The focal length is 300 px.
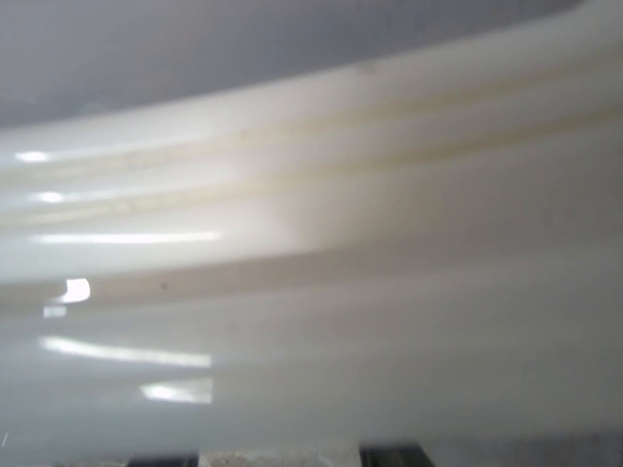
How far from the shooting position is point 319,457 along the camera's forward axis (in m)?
0.148

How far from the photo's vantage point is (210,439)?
135mm

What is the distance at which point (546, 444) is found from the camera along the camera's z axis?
0.147m

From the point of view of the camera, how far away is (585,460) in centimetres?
14.8

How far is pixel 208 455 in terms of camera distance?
0.148 m

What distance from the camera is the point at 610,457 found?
0.147 m

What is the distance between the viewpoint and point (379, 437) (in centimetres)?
7.6
